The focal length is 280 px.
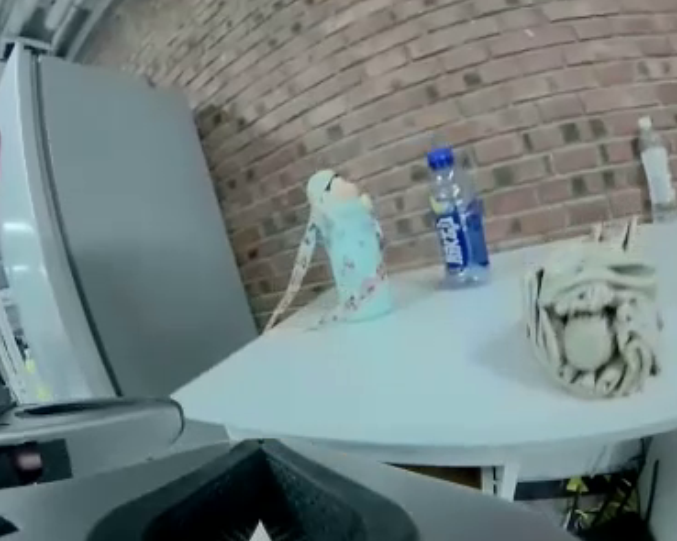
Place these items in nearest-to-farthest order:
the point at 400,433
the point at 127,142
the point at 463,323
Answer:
the point at 400,433 < the point at 463,323 < the point at 127,142

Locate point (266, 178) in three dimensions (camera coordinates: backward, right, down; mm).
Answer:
(-812, -206, -283)

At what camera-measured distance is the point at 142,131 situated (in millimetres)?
572

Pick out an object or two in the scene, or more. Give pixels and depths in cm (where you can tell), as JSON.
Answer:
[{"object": "grey cabinet", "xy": [103, 261], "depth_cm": 41.7}, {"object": "mint bottle", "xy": [349, 250], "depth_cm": 38.6}, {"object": "blue-labelled water bottle", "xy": [459, 224]}]

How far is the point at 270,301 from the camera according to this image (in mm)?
889

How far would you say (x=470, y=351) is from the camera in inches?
9.40

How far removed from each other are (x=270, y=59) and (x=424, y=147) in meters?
0.518

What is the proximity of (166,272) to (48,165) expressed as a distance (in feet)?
1.127

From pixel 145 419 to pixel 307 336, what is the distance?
0.308 metres

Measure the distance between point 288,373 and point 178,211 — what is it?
57.8 cm

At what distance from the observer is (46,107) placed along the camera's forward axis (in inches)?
13.04

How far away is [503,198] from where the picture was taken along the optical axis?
0.636 m

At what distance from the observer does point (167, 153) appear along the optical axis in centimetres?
64.4

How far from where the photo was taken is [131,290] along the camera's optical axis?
0.463 metres

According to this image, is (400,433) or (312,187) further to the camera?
(312,187)

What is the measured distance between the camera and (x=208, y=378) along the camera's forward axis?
0.311m

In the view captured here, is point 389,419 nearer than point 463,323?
Yes

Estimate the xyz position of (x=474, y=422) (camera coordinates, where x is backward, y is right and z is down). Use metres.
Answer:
(-0.152, 0.086, 0.087)
